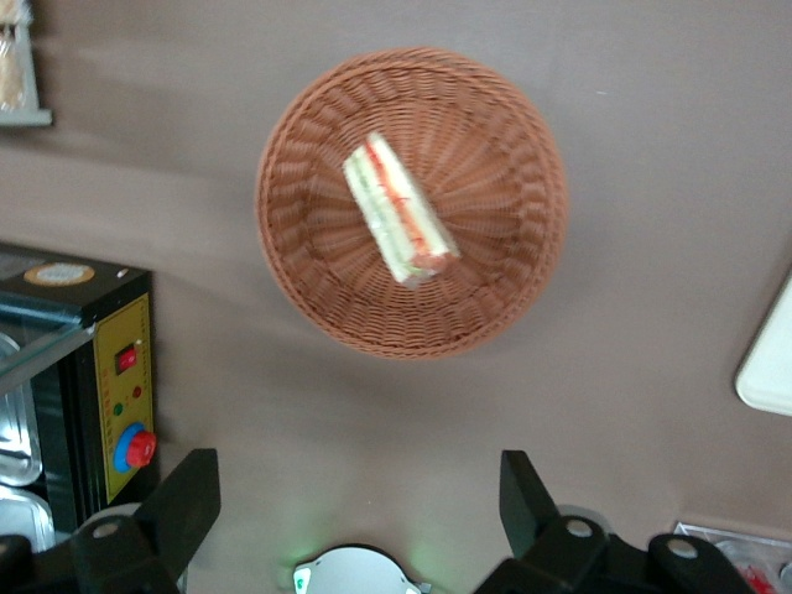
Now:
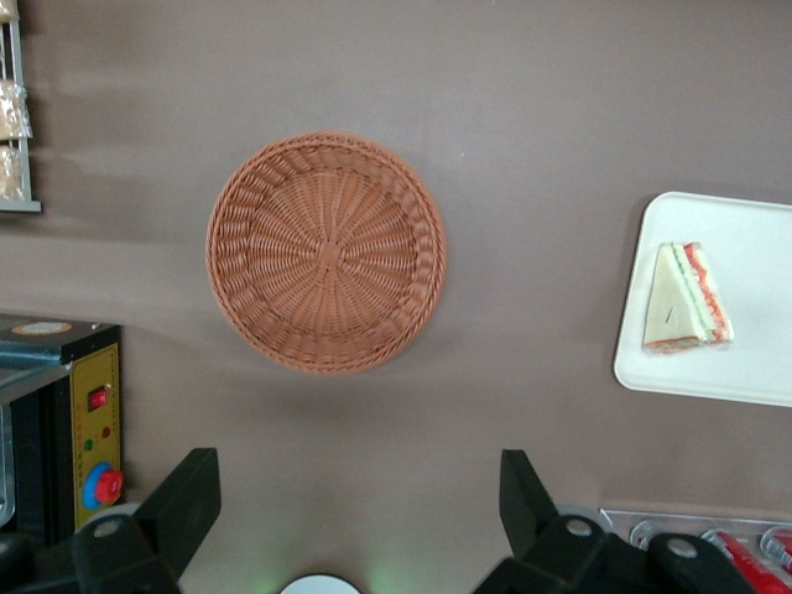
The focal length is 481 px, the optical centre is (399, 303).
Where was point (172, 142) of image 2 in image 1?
[215, 43]
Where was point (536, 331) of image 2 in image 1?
[649, 327]
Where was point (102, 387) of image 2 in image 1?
[131, 346]
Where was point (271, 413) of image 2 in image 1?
[320, 385]
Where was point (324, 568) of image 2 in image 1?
[366, 540]
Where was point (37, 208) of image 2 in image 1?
[46, 120]
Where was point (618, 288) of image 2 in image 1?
[767, 288]
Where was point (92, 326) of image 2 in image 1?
[117, 273]
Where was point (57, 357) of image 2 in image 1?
[77, 319]
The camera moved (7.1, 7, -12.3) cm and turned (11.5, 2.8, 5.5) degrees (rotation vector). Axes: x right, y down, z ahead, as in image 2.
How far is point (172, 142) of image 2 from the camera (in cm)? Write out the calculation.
Same point in image 1: (215, 43)
Lens distortion: small
With the camera's turn undone = (215, 43) rotated by (-11.5, -2.8, -5.5) degrees = (185, 171)
Disparity in y = 171 - 142 = 29 px
Pixels from centre = 171 - 303 = -132 px
Depth = (focal length * move down - pixels from centre * move ahead) / disparity = (481 * 7 - (-132) * (-12.3)) / 29 = (3367 - 1623.6) / 29 = 1743.4 / 29 = 60.1 cm
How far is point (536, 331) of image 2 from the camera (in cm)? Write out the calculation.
Same point in image 1: (649, 327)
Lens distortion: small
With the camera's turn undone = (649, 327) rotated by (-11.5, -2.8, -5.5) degrees = (631, 401)
Disparity in x = 631 - 536 = 95 px
Pixels from centre = 631 - 399 = 232 px
Depth = (focal length * move right - pixels from centre * move ahead) / disparity = (481 * 7.1 - 232 * (-12.3)) / 95 = (3415.1 - (-2853.6)) / 95 = 6268.7 / 95 = 66.0 cm
